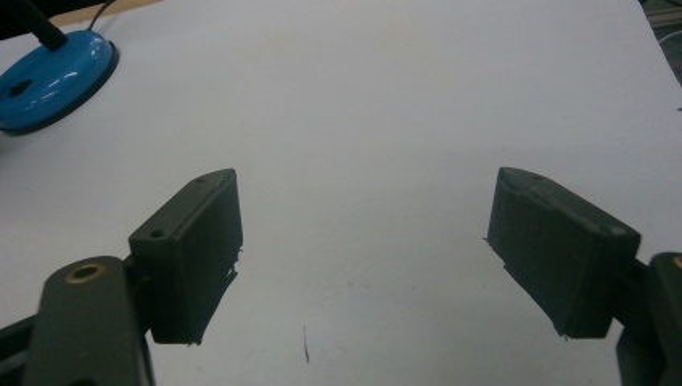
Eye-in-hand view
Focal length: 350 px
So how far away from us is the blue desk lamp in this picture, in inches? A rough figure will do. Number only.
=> 13
